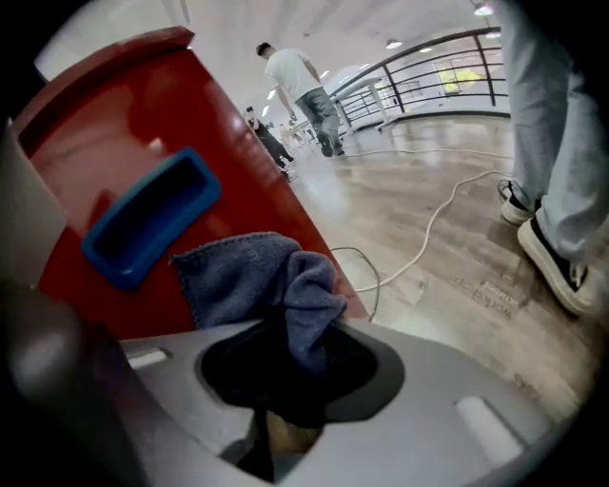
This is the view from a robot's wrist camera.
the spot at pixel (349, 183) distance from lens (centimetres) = 94.6
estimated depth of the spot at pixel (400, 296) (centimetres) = 32.7
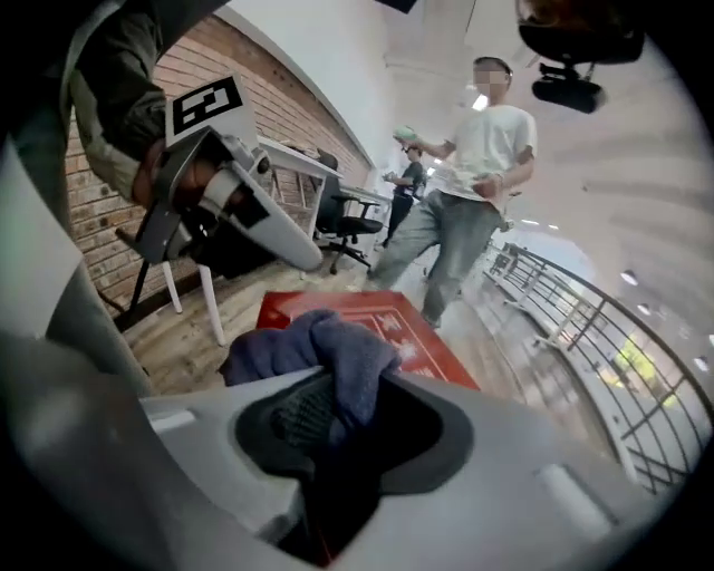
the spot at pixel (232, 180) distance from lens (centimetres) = 8.5
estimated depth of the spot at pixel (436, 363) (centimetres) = 14.6
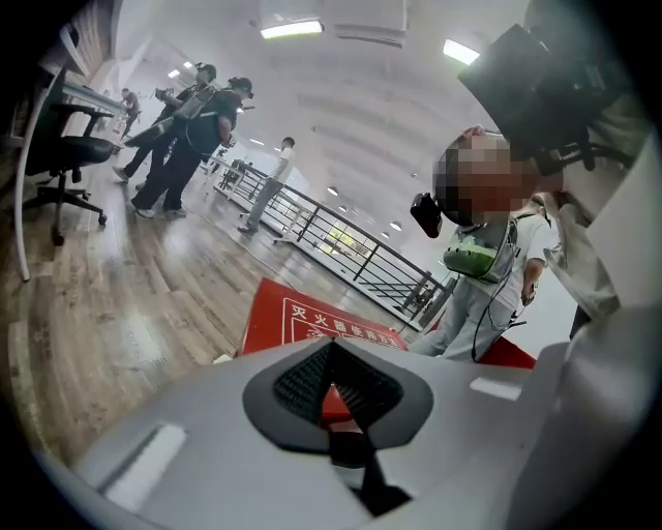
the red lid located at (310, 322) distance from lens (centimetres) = 21.4
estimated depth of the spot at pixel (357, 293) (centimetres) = 289.5
